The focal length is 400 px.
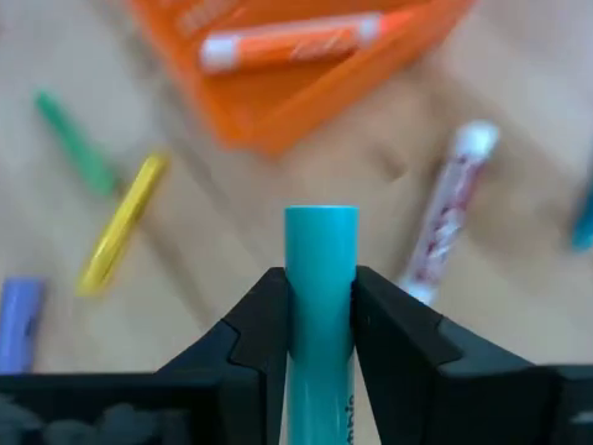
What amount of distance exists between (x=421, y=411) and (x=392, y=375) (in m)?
0.012

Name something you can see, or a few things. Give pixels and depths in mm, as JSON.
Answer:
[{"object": "orange-and-white marker", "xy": [290, 40], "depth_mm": 211}, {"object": "wooden table", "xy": [264, 211], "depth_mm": 215}, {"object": "orange bin", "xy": [264, 100], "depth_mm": 224}, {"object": "teal marker", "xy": [320, 267], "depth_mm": 99}]

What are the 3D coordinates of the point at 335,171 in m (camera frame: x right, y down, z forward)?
(0.020, -0.027, 0.213)

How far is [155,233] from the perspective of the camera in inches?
8.79

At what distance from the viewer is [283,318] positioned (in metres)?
0.081

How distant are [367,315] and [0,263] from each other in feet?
0.770

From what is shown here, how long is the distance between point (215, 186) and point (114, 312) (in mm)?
89

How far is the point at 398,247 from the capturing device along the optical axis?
20.2 centimetres

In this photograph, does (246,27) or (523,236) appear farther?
(246,27)

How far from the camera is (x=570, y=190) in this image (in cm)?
20.2

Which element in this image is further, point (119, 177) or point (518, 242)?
point (119, 177)

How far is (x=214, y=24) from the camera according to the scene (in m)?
0.231

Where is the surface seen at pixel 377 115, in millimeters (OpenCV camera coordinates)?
(43, -57, 215)

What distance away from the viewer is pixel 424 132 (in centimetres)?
21.1

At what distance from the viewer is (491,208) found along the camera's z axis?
0.204 metres

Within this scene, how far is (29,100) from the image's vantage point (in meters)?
0.247

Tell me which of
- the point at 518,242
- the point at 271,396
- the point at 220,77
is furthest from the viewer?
the point at 220,77

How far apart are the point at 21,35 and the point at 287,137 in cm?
20.3
